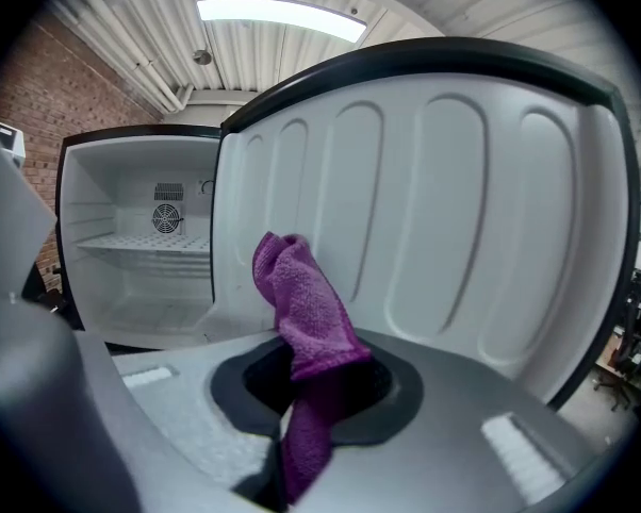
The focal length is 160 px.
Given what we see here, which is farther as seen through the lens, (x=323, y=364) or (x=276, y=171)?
(x=276, y=171)

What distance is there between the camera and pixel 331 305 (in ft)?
0.302

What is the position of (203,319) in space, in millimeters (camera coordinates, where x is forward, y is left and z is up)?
(181, 155, -86)

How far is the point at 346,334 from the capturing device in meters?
0.083

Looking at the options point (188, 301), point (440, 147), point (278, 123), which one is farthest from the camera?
point (188, 301)

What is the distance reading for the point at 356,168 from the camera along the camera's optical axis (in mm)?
87

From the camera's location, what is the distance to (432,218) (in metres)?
0.069

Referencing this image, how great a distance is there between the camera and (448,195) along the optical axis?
0.063 meters

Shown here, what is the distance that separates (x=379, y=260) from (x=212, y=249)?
19.0 cm

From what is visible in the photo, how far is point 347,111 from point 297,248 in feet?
0.322

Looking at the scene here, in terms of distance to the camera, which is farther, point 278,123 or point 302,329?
point 278,123

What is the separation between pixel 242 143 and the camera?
150mm

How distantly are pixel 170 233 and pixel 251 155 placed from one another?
0.383m

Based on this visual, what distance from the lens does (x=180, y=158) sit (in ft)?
0.846

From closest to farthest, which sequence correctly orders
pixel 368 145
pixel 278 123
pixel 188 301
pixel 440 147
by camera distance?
pixel 440 147, pixel 368 145, pixel 278 123, pixel 188 301

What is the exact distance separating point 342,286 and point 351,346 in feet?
0.124

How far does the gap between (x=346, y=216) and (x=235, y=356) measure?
0.314 feet

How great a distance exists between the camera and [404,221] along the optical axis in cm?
7.8

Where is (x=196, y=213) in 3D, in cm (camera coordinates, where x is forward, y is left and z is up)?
(35.5, 32.8, 11.1)

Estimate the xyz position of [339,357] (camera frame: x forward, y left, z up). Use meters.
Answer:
(0.075, -0.009, -0.051)

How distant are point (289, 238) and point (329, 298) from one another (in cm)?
5.0

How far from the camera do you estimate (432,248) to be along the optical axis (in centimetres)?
7.1

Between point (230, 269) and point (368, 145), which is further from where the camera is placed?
point (230, 269)
